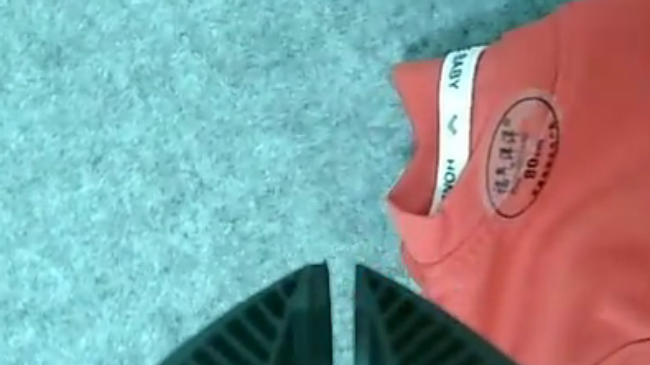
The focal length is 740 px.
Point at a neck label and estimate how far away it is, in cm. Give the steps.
Position in the image: (453, 132)
Opposite edges: (440, 206), (464, 50)
Size in the image = sqrt((464 - 440)**2 + (206 - 50)**2) = 158 px
True size ~ 4.6 cm
Distance from the camera = focal length * true size / size in the image = 740 * 4.6 / 158 = 21.5 cm
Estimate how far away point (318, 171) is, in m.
0.234
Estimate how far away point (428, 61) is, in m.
0.221
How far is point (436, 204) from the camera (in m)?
0.218
